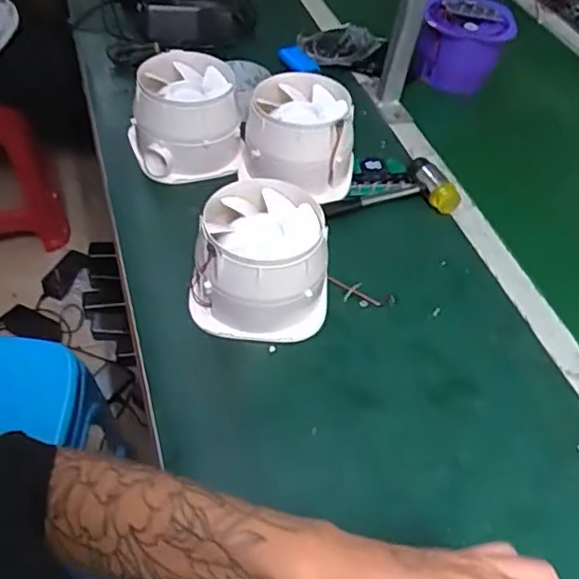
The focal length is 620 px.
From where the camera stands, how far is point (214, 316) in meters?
0.606

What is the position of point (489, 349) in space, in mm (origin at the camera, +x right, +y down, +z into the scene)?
(200, 60, 617)

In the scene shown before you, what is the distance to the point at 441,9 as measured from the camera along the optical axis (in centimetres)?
85.3

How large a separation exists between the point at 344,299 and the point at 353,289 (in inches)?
0.60

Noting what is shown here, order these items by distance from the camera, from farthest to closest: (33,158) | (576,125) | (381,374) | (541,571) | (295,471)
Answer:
(33,158), (576,125), (381,374), (295,471), (541,571)

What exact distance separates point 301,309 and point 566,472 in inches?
10.88

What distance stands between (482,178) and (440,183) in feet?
1.541

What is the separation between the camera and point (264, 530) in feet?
1.090

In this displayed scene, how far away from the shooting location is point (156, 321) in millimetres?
685

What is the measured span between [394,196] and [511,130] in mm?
459

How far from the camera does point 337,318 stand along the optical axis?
0.621m

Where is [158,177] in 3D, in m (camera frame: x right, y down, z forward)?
(-0.154, -0.131, 0.723)

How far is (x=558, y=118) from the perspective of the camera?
1.034m

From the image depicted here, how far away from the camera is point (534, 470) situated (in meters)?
0.535

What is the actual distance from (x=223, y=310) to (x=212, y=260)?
0.244 feet

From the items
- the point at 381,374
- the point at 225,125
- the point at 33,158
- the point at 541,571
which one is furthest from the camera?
the point at 33,158

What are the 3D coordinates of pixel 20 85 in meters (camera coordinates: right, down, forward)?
(-0.510, -0.386, 1.168)

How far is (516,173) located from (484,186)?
6.2cm

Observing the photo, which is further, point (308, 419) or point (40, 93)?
point (40, 93)

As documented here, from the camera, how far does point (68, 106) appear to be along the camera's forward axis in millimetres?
1165

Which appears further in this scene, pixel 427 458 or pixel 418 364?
pixel 418 364

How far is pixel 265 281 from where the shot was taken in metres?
0.547
